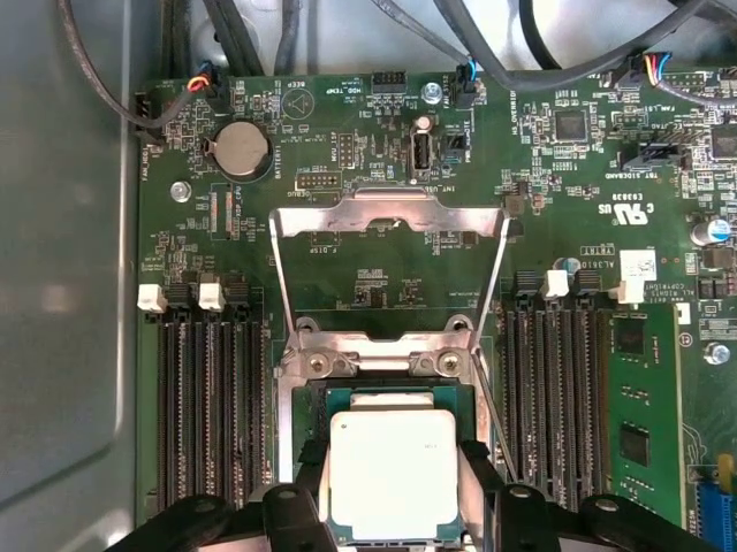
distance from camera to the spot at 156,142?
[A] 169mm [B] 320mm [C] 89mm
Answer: A
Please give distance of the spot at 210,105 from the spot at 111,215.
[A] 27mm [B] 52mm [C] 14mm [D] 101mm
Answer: B
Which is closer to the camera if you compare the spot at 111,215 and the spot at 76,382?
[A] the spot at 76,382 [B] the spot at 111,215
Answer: A
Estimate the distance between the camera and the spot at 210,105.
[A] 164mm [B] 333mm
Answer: A
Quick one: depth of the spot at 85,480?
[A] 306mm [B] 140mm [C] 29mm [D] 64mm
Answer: B
